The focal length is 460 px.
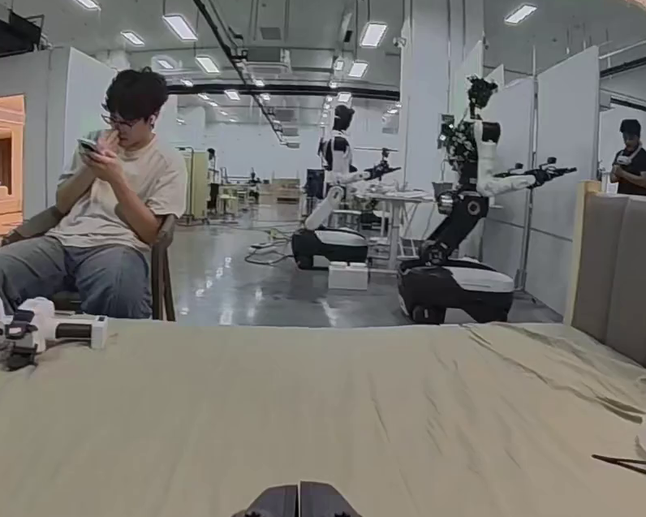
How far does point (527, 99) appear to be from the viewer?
132.52 inches

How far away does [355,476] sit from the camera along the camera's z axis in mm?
498

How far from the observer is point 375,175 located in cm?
414.2

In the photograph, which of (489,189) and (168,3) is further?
(168,3)

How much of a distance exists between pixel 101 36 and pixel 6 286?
7458mm

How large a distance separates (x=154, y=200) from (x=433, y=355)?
1140 mm

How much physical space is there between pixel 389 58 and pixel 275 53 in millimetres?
1982

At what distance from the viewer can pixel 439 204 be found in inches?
110.25

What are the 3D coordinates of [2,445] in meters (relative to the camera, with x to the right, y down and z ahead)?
(-0.414, 0.236, 0.468)

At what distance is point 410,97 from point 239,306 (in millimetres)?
3989

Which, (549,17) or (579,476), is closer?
(579,476)

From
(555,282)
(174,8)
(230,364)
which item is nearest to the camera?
(230,364)

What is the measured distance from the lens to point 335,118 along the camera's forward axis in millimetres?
4222

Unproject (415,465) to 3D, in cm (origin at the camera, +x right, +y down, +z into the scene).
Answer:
(11.4, 25.1, 51.8)

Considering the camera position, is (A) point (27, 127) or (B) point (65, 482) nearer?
(B) point (65, 482)

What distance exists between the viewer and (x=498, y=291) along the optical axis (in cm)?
260.2

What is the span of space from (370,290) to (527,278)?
4.085 ft

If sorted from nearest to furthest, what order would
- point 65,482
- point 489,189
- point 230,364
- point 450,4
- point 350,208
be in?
1. point 65,482
2. point 230,364
3. point 489,189
4. point 350,208
5. point 450,4

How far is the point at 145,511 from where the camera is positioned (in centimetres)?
40.1

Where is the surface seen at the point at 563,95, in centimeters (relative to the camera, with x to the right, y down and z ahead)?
(162.9, -112.2, 275.7)

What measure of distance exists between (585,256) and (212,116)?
23.849ft

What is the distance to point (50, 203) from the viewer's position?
6.310m

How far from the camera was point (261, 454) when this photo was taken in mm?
531
